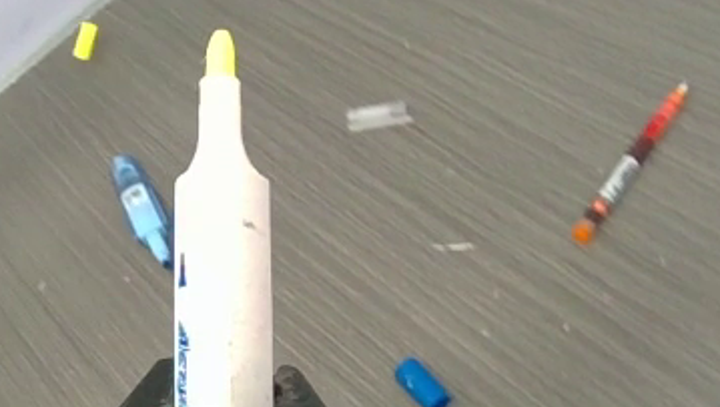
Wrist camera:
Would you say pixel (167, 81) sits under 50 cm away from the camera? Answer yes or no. no
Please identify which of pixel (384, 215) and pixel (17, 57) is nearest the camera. pixel (384, 215)
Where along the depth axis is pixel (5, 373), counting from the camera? 55.8 cm
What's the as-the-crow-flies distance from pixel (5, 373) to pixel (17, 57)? 37.5 cm
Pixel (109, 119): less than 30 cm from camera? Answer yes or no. no
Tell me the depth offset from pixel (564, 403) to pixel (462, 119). 12.8 cm
